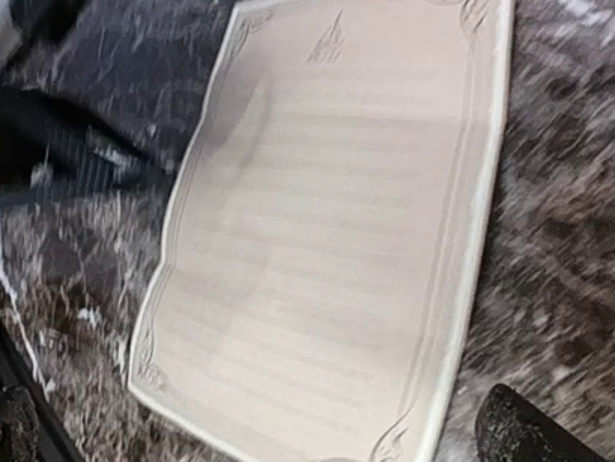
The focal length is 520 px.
How far does the sheet at (301, 328) sit from the gripper fingertips? Measure in millimeters. Spell it out.
Answer: one hundred thirty-six millimetres
